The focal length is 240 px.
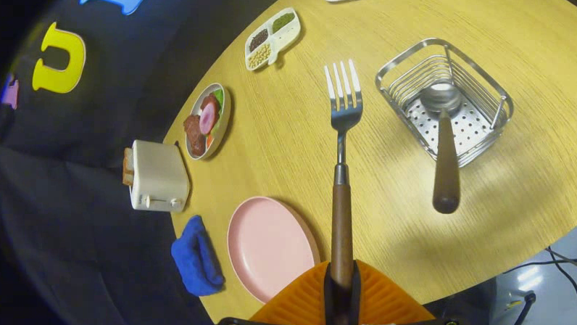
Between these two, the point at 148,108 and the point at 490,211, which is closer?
the point at 490,211

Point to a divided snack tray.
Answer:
[271, 38]

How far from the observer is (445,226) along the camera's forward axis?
0.632 ft

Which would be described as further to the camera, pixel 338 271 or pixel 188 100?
pixel 188 100

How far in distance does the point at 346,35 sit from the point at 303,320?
1.389ft

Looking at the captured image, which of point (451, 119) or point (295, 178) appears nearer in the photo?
point (451, 119)

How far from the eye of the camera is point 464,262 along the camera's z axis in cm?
16.9

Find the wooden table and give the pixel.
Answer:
(526,31)

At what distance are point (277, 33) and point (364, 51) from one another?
24.7cm

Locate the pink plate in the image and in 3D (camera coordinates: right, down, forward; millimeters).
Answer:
[269, 247], at (-35, 151, 351)

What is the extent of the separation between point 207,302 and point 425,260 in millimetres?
552

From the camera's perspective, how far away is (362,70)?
303 millimetres

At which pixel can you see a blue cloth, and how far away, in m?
[196, 257], 0.425 m

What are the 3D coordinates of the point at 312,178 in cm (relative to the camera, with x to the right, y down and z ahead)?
(3.3, 2.4, 32.3)

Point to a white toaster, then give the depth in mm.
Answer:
[158,176], 531 mm

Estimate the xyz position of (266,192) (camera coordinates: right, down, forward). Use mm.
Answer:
(-37, 55, 382)

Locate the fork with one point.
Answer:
(343, 140)

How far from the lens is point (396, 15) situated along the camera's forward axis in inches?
11.12

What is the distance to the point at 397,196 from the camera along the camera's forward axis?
236 mm

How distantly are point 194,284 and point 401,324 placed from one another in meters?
0.49

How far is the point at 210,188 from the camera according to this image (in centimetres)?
51.6

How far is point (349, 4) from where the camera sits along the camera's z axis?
359 millimetres

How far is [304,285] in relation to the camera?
107 mm
